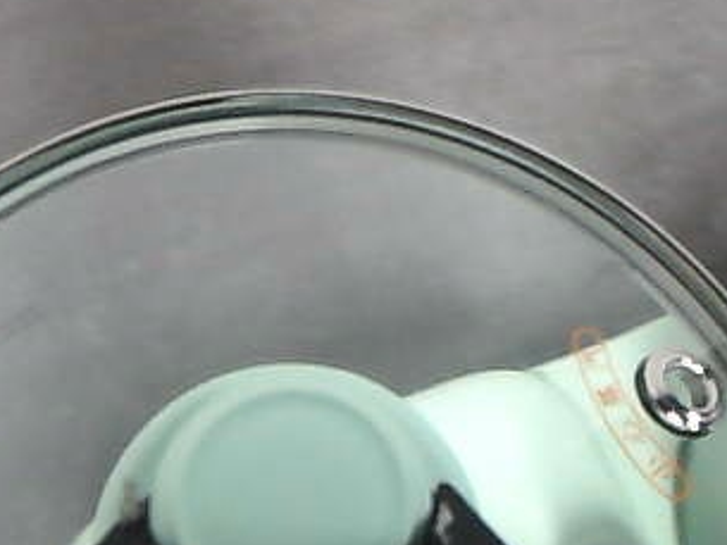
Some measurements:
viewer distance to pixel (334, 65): 46.8 centimeters
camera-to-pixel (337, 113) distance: 17.8 centimeters
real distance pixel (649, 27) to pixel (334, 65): 14.0 centimeters
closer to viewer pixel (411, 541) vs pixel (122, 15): Pixel (411, 541)
